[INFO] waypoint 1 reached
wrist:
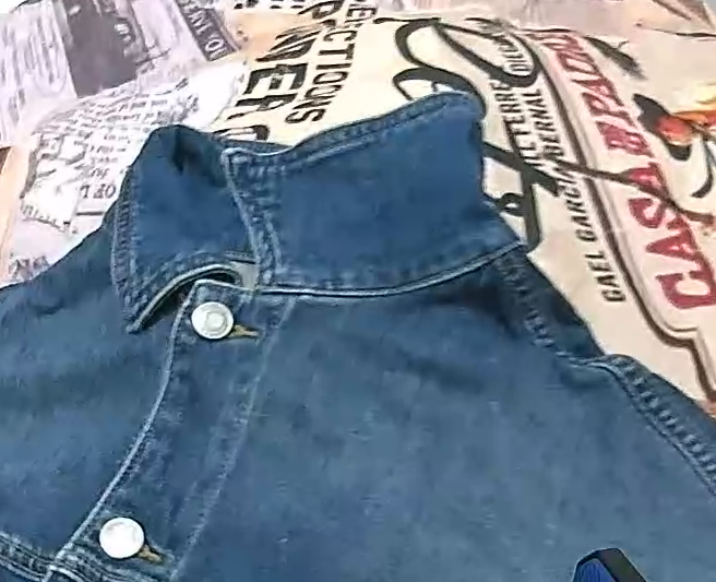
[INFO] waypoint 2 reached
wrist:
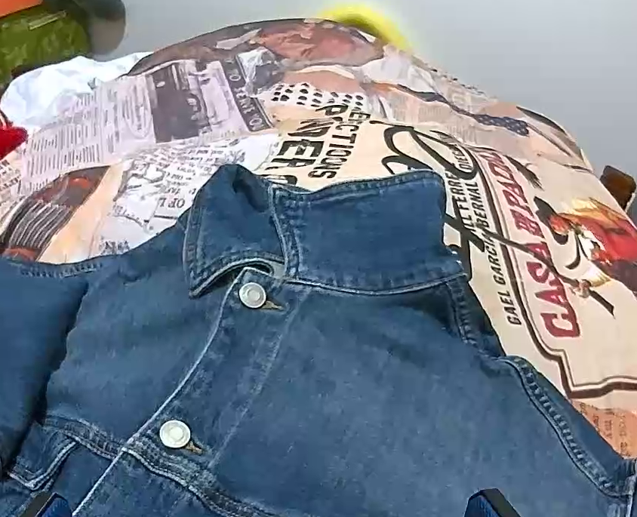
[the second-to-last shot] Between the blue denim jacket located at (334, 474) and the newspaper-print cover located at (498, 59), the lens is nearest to the blue denim jacket.
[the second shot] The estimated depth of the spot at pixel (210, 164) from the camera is 17.8in.
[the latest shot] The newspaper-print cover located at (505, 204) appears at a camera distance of 15.8in.
